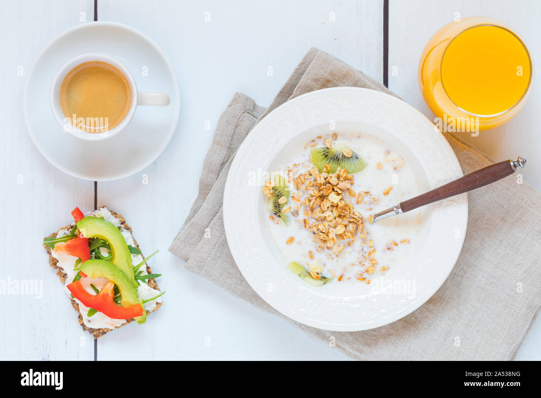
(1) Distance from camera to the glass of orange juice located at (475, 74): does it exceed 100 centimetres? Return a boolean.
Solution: False
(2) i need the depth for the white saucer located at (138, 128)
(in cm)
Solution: It's 58.4 centimetres away.
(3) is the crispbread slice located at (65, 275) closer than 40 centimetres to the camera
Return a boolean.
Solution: False
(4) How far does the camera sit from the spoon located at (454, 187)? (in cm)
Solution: That's 53.4 centimetres.
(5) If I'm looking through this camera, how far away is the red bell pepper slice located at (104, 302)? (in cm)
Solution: 57.4 centimetres from the camera.
